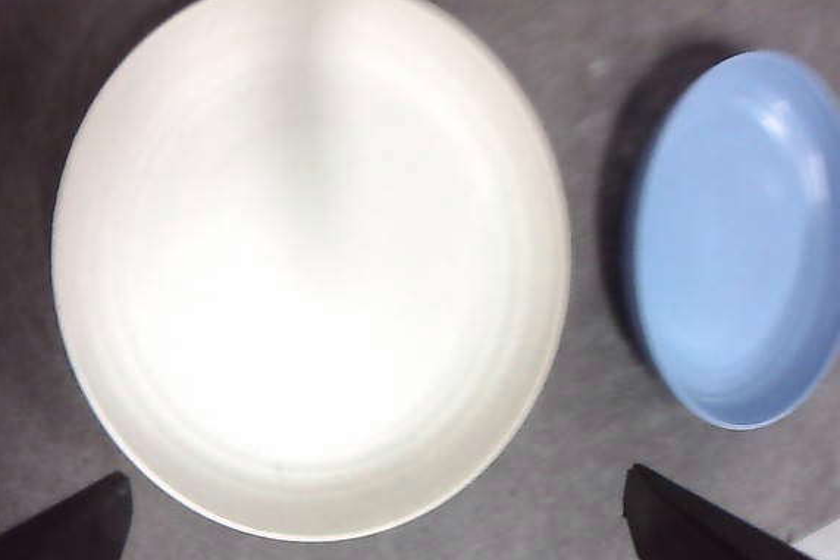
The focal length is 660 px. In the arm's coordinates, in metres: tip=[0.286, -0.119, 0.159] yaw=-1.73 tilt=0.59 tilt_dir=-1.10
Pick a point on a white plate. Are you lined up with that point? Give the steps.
White plate: at (313, 253)
Going straight down, the gripper lands at: (206, 402)
Gap right in the image: about 0.042 m
Gap up in the image: about 0.055 m
Image right, in the arm's axes = (cos(yaw), sin(yaw)) = (cos(-1.73), sin(-1.73)) = (-0.159, -0.987)
Image up, in the arm's axes = (-sin(yaw), cos(yaw)) = (0.987, -0.159)
Move = gap right * image right + gap up * image up = 0.042 * (-0.159, -0.987) + 0.055 * (0.987, -0.159) = (0.048, -0.050) m
Target = tip + move = (0.286, -0.119) + (0.048, -0.050) = (0.334, -0.169) m
Distance to move = sqrt(0.048^2 + (-0.050)^2) = 0.069 m
Lined up (within 0.02 m)? 0.069 >= 0.02, so no
